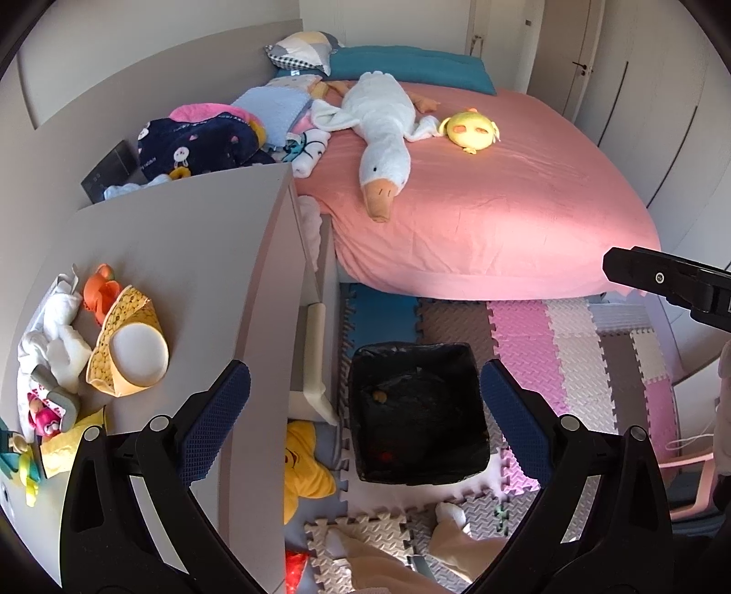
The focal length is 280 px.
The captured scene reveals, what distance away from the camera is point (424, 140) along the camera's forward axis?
0.892m

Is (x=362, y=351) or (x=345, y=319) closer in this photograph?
(x=362, y=351)

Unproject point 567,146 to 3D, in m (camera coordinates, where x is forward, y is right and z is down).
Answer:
(1.010, 1.005, -0.723)

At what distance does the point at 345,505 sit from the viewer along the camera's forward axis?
670mm

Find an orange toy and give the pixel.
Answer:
(98,292)

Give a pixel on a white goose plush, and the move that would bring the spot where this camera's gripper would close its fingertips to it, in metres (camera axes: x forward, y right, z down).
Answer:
(384, 136), offset (0.594, 0.049, -0.476)

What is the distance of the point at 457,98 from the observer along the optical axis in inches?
48.90

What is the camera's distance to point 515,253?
811mm

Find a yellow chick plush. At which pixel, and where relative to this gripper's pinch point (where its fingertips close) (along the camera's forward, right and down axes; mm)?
[470, 133], offset (699, 364, -586)

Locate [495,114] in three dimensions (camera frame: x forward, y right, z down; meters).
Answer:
(1.131, 0.656, -0.900)

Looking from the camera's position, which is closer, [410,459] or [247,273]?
[247,273]

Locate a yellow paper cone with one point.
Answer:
(128, 343)

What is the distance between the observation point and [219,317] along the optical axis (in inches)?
7.83

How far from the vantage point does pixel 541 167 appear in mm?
859

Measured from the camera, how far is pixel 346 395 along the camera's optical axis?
86.6 cm

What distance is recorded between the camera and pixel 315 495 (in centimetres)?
66.6

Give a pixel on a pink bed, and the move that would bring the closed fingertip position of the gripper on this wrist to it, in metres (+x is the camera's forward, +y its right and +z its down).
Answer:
[480,205], offset (0.599, 0.322, -0.275)

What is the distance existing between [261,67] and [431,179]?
4.066ft

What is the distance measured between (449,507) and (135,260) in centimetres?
94.2

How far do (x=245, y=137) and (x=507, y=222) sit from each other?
719 mm

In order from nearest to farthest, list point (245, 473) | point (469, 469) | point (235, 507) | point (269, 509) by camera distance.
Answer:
point (235, 507)
point (245, 473)
point (269, 509)
point (469, 469)

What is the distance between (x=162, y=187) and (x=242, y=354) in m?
0.307

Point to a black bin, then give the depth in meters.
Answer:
[418, 411], 0.808 meters
